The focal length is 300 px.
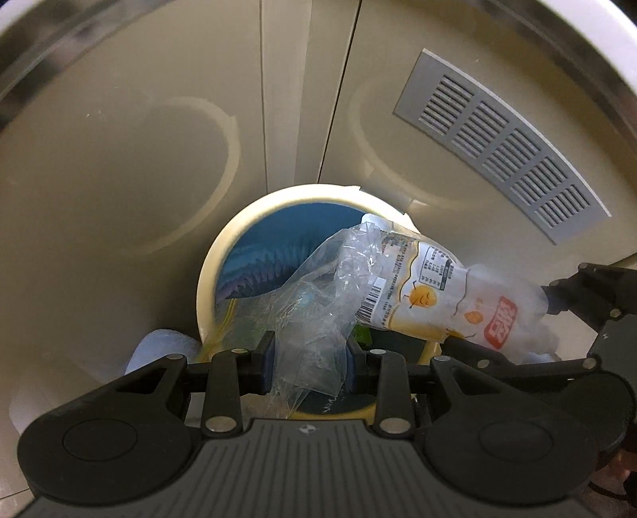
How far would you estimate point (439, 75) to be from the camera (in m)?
0.195

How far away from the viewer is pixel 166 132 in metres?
0.172

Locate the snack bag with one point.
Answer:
(438,303)

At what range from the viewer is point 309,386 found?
13.5 cm

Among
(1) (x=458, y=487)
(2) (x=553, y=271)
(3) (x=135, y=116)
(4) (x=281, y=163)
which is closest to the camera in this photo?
(1) (x=458, y=487)

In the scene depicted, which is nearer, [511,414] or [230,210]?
[511,414]

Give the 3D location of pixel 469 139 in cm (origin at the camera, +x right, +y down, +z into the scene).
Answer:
(15.0, -12.0, 23.1)

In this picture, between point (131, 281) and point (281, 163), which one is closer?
point (131, 281)

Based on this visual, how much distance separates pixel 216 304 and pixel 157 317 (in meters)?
0.088

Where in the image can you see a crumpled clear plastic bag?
(318, 314)

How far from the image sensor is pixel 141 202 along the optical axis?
19.3 centimetres

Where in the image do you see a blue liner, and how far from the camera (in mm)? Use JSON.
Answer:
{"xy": [278, 239], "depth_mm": 404}

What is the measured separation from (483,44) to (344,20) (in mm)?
123

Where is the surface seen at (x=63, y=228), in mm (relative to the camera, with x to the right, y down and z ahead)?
(-149, -23, 132)

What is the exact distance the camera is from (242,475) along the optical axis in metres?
0.044

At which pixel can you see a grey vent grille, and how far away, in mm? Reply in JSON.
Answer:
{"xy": [501, 143], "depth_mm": 210}

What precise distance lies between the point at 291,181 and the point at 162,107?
0.326 metres

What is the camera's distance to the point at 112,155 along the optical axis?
5.53 inches

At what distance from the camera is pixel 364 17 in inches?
7.23

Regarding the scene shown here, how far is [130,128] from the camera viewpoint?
0.462 ft

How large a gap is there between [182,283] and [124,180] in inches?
7.60
